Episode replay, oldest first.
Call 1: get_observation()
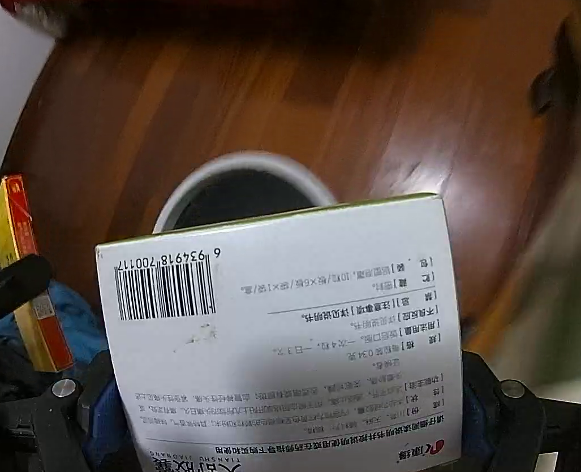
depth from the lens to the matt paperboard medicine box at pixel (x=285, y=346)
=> It's 8 cm away.
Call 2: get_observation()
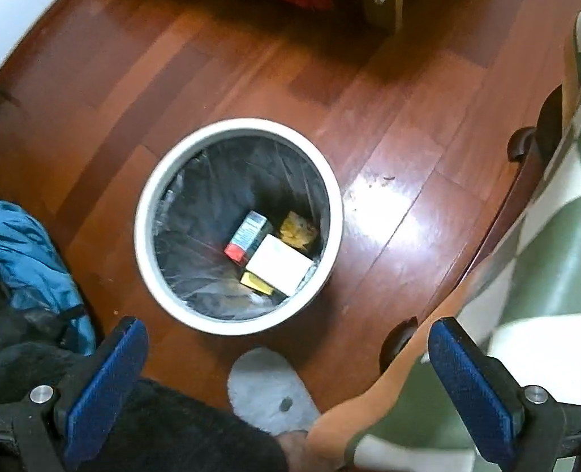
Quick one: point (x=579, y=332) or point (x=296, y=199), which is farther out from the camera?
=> Point (x=296, y=199) is the farther one.
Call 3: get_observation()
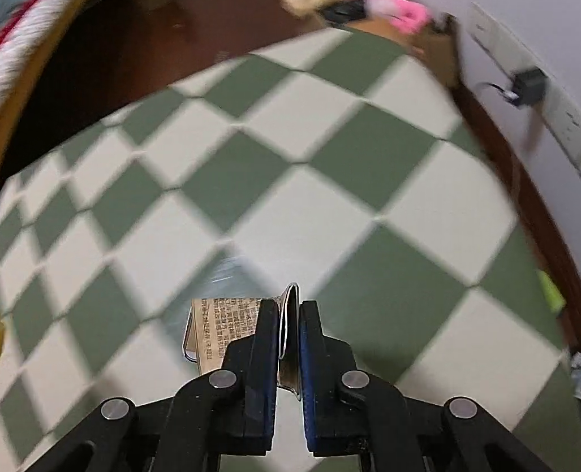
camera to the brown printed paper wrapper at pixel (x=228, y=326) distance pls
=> Somewhere near 15 cm.
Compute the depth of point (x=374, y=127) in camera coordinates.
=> The camera is 26 cm from point (x=374, y=127).
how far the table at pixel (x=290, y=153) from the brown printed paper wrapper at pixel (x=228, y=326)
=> I get 16 cm.
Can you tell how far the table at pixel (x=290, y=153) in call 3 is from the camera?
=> Roughly 27 cm.
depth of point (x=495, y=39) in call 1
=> Looks like 52 cm.
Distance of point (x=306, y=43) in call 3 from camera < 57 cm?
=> yes
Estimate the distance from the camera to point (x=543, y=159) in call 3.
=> Roughly 50 cm.
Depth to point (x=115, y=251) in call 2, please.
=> 74 cm.
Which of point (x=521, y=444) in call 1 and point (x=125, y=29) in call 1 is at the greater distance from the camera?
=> Point (x=125, y=29) in call 1 is the farther one.
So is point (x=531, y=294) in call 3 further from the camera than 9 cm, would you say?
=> yes
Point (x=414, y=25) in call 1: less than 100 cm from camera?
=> yes
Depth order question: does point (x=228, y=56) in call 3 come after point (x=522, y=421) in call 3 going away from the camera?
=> yes
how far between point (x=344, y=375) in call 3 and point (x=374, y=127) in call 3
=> They're about 22 cm apart.
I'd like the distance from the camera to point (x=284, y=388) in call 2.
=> The depth is 53 cm.
